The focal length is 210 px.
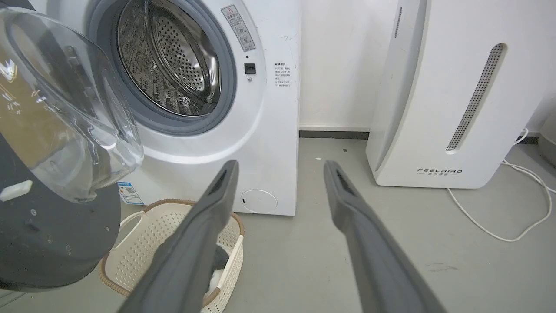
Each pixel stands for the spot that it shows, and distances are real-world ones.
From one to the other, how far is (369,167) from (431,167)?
232 mm

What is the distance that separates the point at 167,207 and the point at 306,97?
0.70 meters

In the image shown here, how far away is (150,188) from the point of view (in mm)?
681

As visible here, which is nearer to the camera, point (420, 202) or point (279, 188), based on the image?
point (279, 188)

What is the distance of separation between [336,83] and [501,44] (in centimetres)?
51.6

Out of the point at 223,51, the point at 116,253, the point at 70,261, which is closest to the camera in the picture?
the point at 70,261

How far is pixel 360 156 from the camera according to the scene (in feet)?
3.11

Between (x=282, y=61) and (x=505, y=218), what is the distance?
33.52 inches

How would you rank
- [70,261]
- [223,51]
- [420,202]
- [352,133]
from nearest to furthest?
1. [70,261]
2. [223,51]
3. [420,202]
4. [352,133]

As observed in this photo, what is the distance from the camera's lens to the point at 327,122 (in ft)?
3.36

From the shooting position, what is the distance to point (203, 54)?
2.571 ft

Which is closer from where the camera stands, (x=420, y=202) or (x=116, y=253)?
(x=116, y=253)

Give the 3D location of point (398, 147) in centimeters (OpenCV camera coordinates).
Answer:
(38.2, -2.1, 66.7)

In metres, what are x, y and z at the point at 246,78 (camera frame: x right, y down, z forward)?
(-0.063, -0.158, 0.448)

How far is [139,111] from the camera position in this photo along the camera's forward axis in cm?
54.1

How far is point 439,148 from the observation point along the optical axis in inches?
25.51

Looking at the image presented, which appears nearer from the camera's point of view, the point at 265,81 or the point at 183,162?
the point at 265,81

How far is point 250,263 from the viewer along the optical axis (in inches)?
23.27

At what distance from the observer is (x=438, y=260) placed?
56.9cm

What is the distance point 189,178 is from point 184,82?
437mm

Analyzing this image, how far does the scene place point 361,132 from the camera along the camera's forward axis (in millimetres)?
1028

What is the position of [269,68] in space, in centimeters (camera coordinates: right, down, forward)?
(-1.4, -16.5, 41.1)

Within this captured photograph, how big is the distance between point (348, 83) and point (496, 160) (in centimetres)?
56.1
